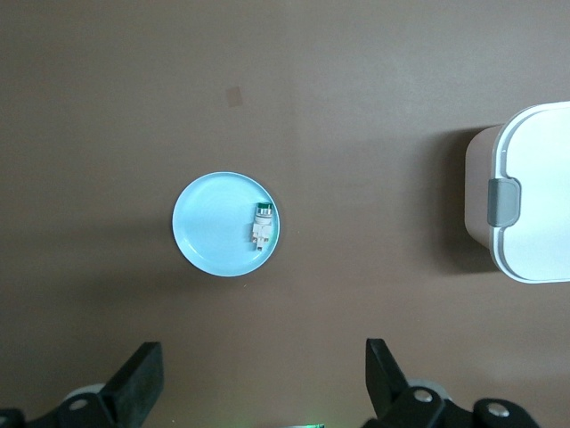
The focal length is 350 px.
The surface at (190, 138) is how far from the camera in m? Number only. 0.582
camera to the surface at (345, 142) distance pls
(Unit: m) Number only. 0.583
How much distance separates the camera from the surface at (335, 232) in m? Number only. 0.614
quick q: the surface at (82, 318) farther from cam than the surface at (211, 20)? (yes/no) Yes
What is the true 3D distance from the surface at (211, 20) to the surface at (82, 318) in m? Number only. 0.580
